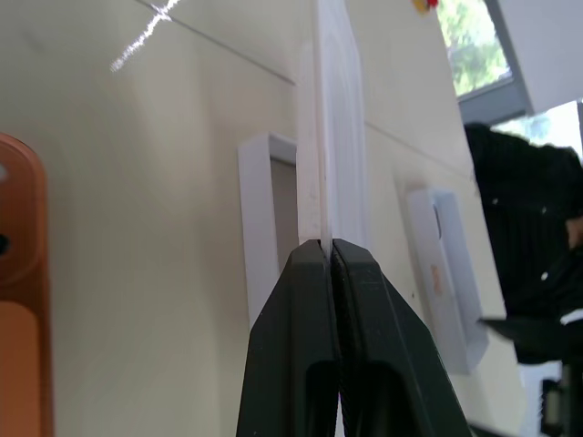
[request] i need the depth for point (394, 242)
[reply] 12.7 in
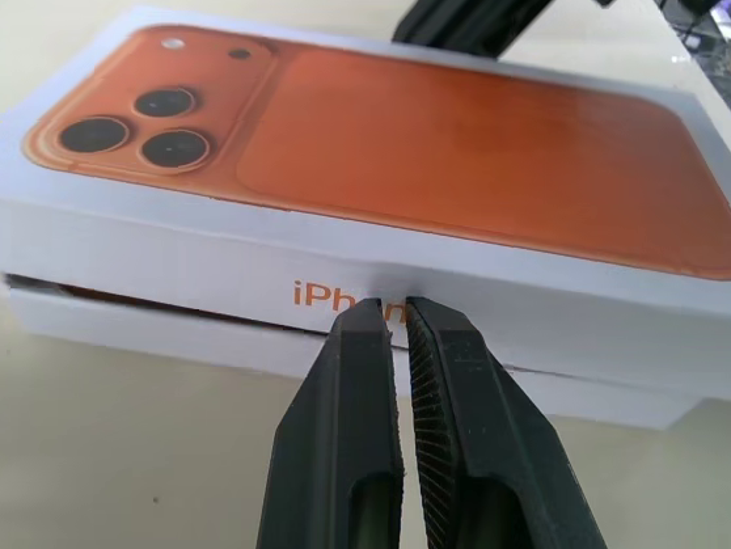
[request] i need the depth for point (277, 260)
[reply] 3.9 in
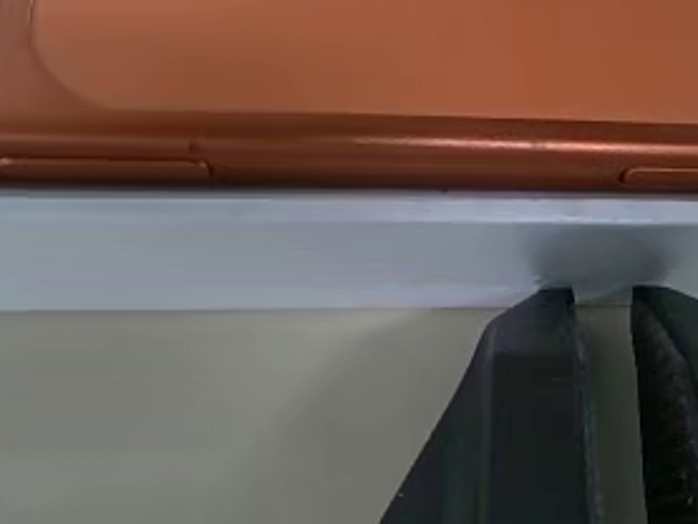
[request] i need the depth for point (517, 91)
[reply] 3.4 in
